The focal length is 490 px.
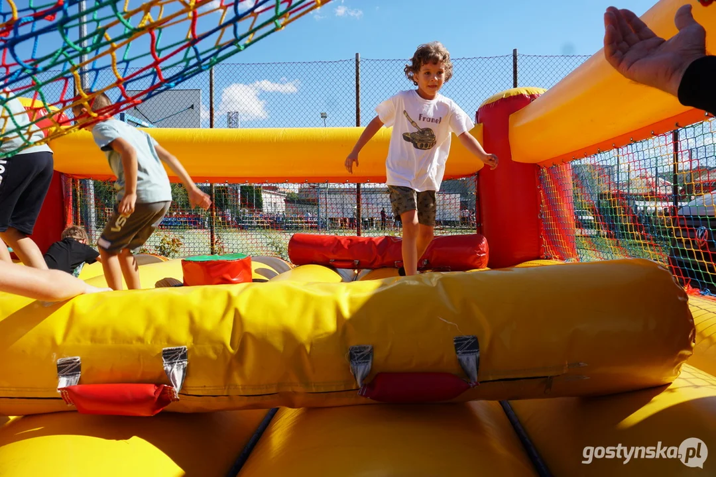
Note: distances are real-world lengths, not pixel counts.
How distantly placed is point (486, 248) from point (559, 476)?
2.31 metres

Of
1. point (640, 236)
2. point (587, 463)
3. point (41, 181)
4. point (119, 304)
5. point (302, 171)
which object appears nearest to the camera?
point (587, 463)

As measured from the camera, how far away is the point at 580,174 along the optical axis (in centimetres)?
327

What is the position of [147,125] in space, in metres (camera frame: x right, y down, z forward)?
(-1.96, -1.05, 4.58)

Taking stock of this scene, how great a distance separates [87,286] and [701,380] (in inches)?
61.8

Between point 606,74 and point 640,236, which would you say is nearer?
point 606,74

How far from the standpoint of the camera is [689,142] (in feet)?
7.50

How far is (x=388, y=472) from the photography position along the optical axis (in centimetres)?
88

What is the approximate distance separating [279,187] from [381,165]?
1.41m

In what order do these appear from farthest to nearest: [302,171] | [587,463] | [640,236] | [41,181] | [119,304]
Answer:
1. [302,171]
2. [640,236]
3. [41,181]
4. [119,304]
5. [587,463]

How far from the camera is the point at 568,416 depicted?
1.20 meters

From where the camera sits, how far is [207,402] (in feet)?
3.81

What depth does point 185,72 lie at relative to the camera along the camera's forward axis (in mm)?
1188

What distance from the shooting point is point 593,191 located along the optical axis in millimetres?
3180

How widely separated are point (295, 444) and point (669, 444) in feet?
2.48

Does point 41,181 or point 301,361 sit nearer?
point 301,361

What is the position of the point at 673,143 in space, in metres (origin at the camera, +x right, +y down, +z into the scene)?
(1.54, -0.46, 2.40)

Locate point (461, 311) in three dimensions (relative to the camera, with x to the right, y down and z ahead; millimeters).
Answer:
(241, 170, 1146)

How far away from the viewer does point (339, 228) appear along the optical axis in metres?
5.14

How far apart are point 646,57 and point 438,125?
171 centimetres

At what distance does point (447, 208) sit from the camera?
4.48 meters

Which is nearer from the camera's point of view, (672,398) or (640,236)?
(672,398)

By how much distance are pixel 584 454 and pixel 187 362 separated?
2.90 feet
